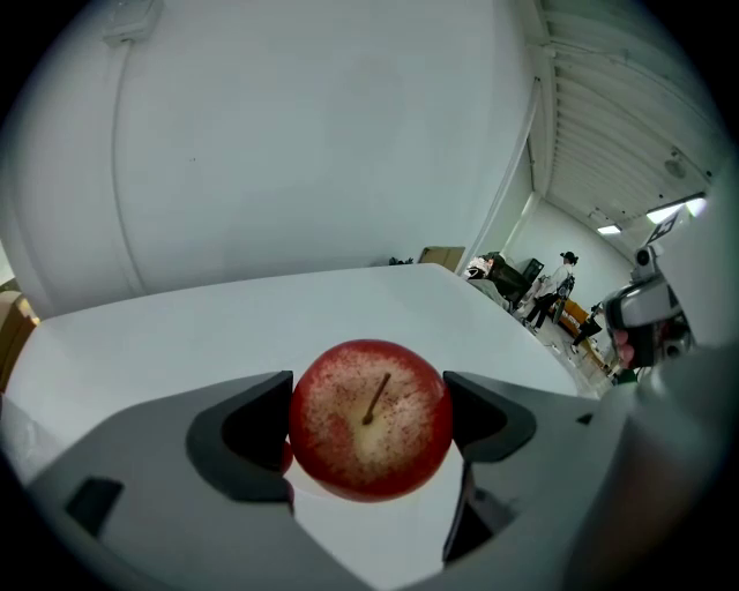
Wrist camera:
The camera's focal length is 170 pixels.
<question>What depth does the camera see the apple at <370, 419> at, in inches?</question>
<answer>3.2 inches</answer>
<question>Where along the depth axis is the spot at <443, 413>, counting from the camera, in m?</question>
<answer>0.086 metres</answer>
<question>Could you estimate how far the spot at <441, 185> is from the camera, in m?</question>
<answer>0.633 metres</answer>
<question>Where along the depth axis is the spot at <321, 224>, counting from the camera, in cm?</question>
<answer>42.3 centimetres</answer>
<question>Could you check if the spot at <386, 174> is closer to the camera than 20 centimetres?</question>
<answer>no</answer>
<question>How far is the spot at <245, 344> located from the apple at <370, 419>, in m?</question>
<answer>0.209 metres</answer>
